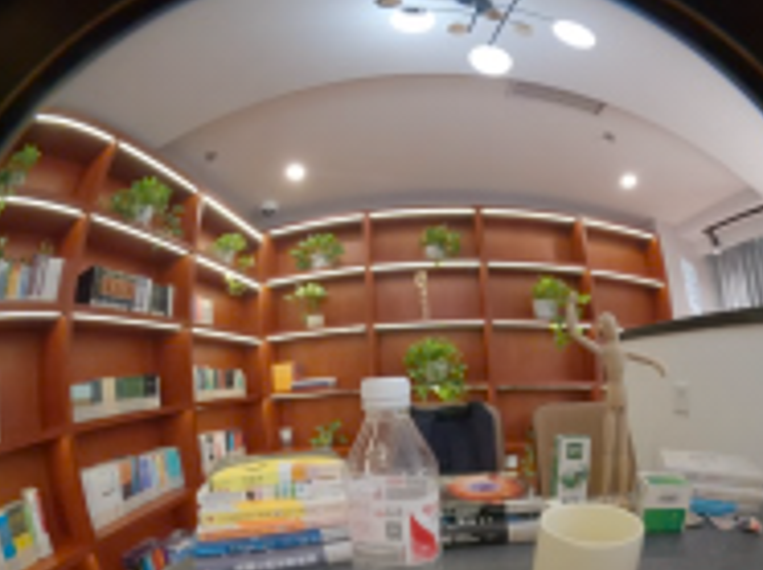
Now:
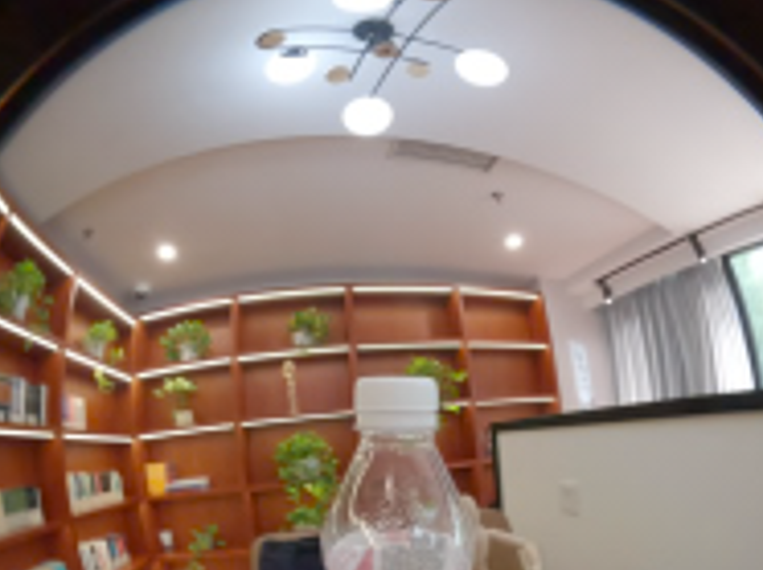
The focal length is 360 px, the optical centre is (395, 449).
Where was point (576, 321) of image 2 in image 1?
[689, 265]
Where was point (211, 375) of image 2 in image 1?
[342, 282]
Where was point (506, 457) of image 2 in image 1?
[628, 367]
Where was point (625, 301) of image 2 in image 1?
[731, 254]
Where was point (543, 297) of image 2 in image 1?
[658, 237]
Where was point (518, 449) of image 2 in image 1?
[637, 357]
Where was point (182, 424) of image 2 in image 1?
[313, 326]
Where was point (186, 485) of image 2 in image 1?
[313, 383]
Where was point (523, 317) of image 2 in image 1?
[640, 254]
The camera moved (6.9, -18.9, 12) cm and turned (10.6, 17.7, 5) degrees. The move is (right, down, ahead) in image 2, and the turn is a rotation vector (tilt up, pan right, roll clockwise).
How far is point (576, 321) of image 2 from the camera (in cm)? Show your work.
In image 1: (689, 265)
Lens distortion: too large to triangulate
Estimated depth ≈ 259.0 cm
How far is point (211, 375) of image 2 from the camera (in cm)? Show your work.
In image 1: (342, 282)
Lens distortion: too large to triangulate
Estimated depth ≈ 225.8 cm
